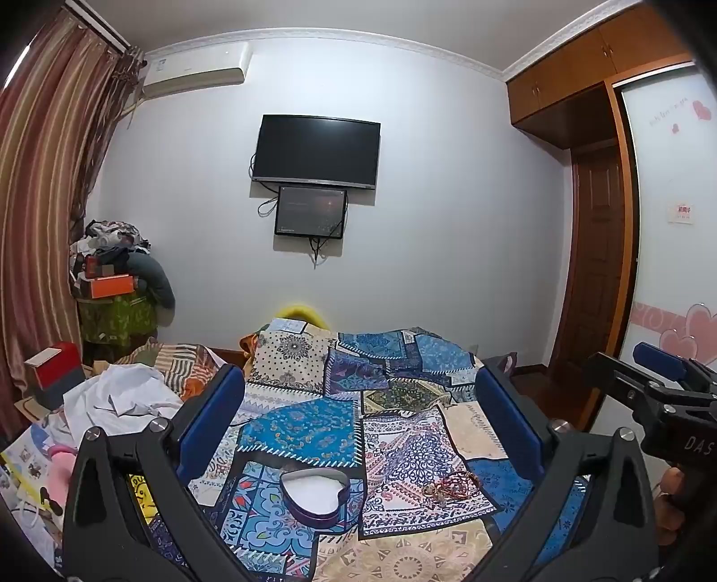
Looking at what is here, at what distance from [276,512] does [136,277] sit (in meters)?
1.540

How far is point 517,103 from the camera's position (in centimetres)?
150.8

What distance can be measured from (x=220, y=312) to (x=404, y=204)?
4.442 feet

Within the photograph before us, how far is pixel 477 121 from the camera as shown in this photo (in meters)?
1.619

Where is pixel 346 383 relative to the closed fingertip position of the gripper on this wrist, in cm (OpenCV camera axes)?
(-3.9, 25.5, 67.9)

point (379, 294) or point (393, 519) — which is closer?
point (393, 519)

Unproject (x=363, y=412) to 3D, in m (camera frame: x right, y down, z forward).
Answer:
(0.009, 0.283, 0.581)

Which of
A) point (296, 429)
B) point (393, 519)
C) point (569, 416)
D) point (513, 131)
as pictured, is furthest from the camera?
point (513, 131)

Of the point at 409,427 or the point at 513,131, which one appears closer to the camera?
the point at 409,427

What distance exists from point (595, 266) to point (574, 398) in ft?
3.335

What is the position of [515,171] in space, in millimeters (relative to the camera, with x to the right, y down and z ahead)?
(1187, -890, 1718)

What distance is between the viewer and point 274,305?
1.647 m

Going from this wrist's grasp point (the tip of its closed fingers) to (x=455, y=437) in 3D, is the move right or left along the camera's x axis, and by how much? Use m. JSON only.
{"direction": "right", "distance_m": 0.177}

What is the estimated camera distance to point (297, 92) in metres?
1.433

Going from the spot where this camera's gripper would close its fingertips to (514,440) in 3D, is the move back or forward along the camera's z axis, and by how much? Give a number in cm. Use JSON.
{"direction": "back", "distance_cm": 5.8}

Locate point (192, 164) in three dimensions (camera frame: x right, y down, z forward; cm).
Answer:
(-108.4, -80.5, 141.6)

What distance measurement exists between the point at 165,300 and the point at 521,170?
2.695m

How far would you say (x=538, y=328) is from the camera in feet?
6.479

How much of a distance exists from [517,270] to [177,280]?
241.3 cm

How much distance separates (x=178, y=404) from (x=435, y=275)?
1.587 m

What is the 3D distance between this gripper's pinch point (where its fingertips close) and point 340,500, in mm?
311

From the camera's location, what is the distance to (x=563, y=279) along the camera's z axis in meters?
1.876

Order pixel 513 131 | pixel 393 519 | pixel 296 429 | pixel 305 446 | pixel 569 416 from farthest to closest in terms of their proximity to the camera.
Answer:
1. pixel 513 131
2. pixel 569 416
3. pixel 296 429
4. pixel 305 446
5. pixel 393 519

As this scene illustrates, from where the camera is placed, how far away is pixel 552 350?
6.361 feet

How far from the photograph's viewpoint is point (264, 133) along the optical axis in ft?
4.570

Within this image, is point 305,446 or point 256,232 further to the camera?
point 256,232

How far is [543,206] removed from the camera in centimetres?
179.4
